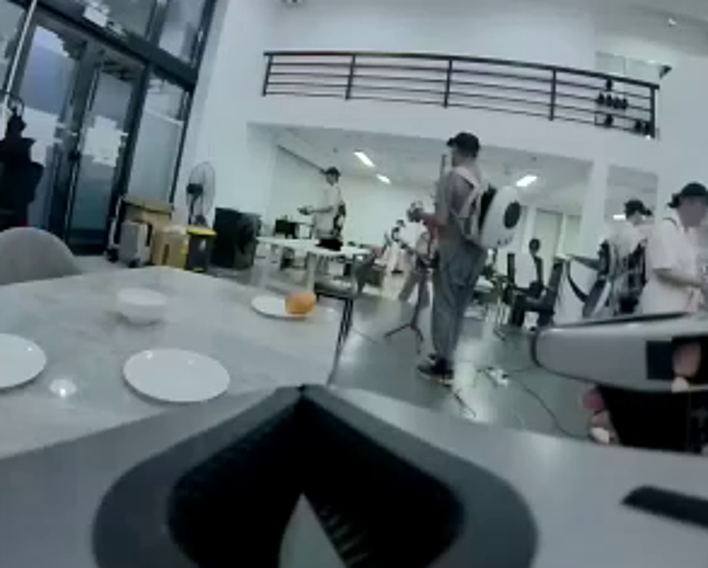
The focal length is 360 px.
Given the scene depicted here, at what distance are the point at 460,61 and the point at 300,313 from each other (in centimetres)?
519.0

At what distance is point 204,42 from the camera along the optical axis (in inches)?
168.67

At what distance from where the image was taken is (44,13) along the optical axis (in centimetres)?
207.3

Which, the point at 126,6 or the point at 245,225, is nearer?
the point at 126,6

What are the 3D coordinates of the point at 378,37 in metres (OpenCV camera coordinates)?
(0.485, -3.798, 4.897)

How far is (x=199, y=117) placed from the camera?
4.394 metres

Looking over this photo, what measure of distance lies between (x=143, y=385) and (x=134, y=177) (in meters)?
4.486

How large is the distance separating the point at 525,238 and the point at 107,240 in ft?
20.621

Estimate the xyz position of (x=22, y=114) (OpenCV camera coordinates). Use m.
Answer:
(-3.018, -1.442, 2.275)

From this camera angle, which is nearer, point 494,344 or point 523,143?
point 494,344

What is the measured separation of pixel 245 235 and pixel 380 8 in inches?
167.08

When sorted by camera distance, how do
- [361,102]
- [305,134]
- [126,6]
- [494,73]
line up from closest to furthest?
[126,6] < [494,73] < [361,102] < [305,134]

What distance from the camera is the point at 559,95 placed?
14.113 feet

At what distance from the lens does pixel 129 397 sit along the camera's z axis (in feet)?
1.380

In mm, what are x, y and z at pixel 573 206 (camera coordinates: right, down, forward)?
(3757, -1176, 5770)

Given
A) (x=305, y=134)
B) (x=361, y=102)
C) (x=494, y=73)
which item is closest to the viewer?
(x=494, y=73)

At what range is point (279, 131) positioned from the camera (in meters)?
5.906

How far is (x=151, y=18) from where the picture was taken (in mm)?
3330

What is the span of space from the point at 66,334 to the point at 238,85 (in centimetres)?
557.2

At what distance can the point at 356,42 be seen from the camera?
16.359ft

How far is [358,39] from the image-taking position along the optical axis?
498.0 cm

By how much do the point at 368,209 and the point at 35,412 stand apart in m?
7.010

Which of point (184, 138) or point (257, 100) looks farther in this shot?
point (257, 100)
